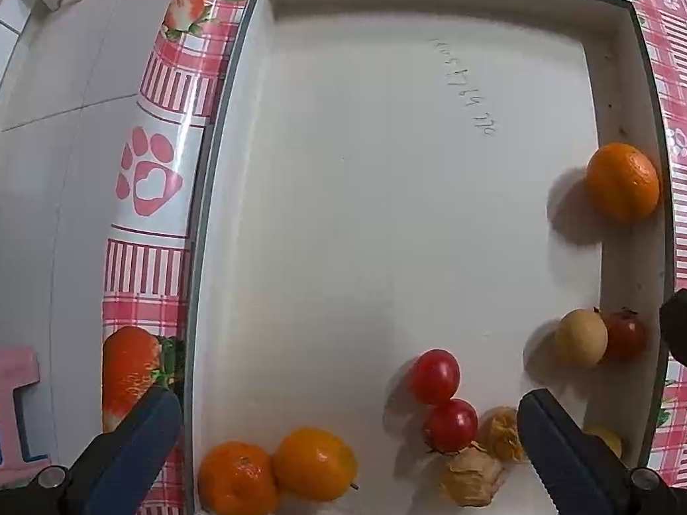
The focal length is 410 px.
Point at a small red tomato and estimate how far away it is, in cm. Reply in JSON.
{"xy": [434, 378], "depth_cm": 16.8}
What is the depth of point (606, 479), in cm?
6.4
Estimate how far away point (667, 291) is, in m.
0.14
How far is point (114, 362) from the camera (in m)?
0.18
